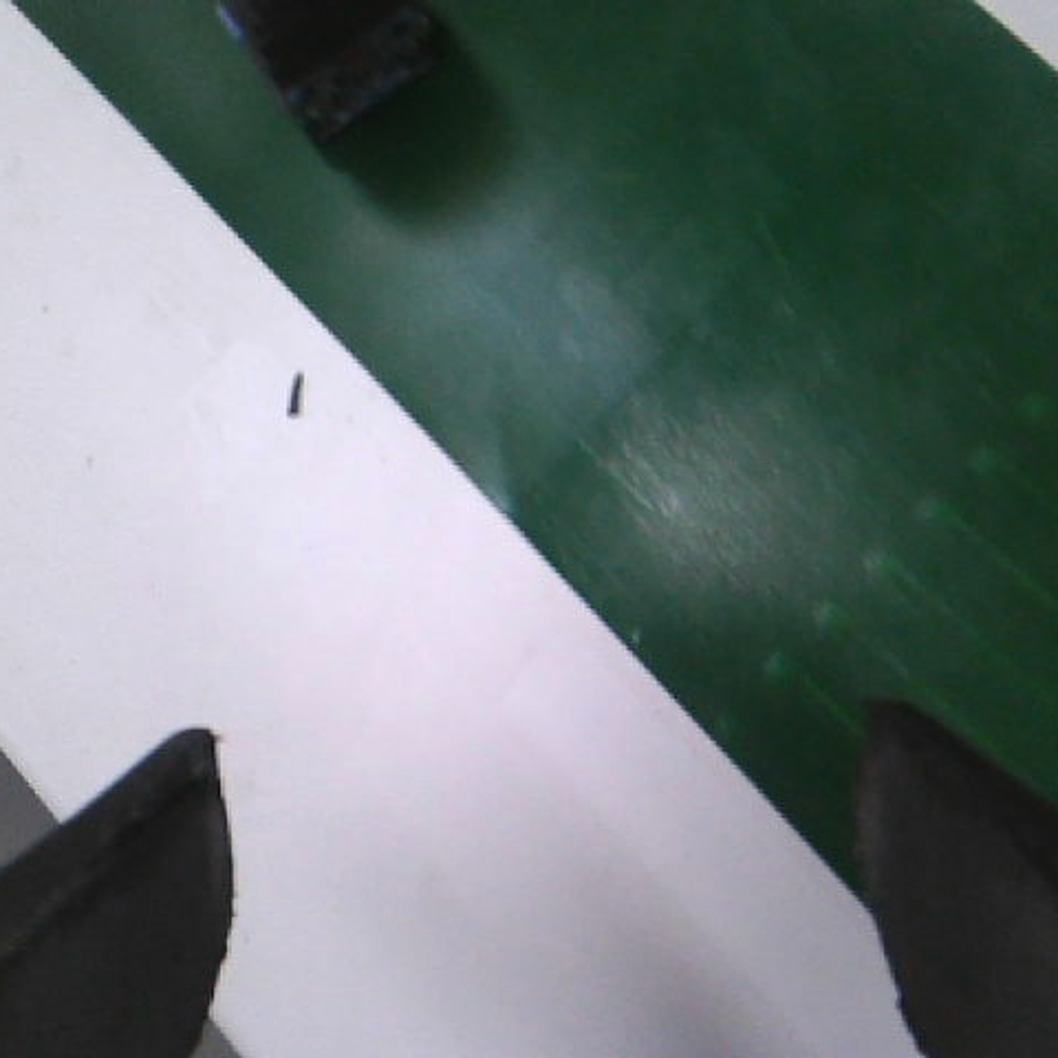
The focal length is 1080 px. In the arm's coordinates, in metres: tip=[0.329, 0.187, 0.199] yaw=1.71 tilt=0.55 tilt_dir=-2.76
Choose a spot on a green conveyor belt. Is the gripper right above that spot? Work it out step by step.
Green conveyor belt: pixel (818, 329)
Spot straight below the gripper: (647, 733)
Error right in the image ≈ 0.044 m
Error up in the image ≈ 0.087 m
Image right, in the arm's axes = (cos(yaw), sin(yaw)) = (cos(1.71), sin(1.71)) = (-0.139, 0.990)
Image up, in the arm's axes = (-sin(yaw), cos(yaw)) = (-0.990, -0.139)
Move = error right × image right + error up × image up = 0.044 × (-0.139, 0.990) + 0.087 × (-0.990, -0.139) = (-0.092, 0.031) m
New position = tip + move = (0.329, 0.187) + (-0.092, 0.031) = (0.237, 0.218) m
Length of the move = √((-0.092)² + 0.031²) = 0.097 m
Lined up (within 0.02 m)? 0.097 ≥ 0.02, so no
